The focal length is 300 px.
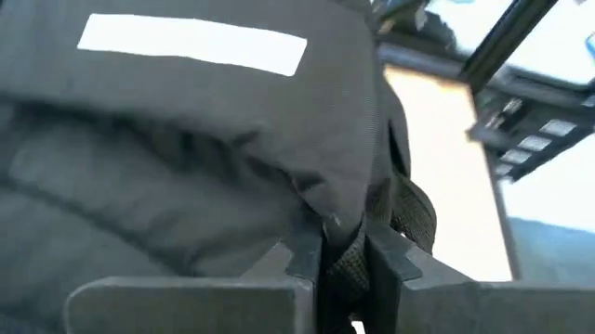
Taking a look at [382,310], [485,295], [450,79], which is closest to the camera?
[485,295]

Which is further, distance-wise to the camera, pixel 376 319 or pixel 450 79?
pixel 450 79

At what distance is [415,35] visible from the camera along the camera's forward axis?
1.791 feet

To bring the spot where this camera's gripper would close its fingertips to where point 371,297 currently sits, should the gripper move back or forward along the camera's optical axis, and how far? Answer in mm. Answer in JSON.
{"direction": "back", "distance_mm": 45}

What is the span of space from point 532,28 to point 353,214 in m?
0.466

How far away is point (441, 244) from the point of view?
0.341m

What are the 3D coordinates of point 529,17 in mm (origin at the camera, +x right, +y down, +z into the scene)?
(288, -192, 374)

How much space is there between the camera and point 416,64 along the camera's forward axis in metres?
0.505

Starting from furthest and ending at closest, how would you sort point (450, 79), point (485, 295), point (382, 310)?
point (450, 79) → point (382, 310) → point (485, 295)

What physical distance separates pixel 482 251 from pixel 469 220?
0.039 meters

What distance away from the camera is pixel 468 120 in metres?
0.475

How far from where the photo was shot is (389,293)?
0.059m

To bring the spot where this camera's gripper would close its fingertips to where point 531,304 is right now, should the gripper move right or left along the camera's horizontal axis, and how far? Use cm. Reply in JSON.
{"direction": "right", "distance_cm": 1.7}

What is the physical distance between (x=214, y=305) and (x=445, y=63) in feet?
1.900

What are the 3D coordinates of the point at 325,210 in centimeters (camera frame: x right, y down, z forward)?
(0.6, 1.0, 7.5)

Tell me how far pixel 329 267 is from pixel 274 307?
0.150 ft

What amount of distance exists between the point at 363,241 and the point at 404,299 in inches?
1.13

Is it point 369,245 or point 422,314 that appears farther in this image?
point 369,245

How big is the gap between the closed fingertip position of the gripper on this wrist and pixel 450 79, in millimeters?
502

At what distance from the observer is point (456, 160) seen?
1.375 feet

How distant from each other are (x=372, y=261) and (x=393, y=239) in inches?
0.54

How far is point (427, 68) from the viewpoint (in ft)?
1.664

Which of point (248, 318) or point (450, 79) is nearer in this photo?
point (248, 318)

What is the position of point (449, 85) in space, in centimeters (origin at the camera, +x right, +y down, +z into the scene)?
(25.7, -14.5, 51.6)

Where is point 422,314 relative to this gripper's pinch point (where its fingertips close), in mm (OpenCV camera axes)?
(8, 2, -65)

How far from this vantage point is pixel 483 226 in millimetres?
366

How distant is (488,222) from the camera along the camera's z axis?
1.218 feet
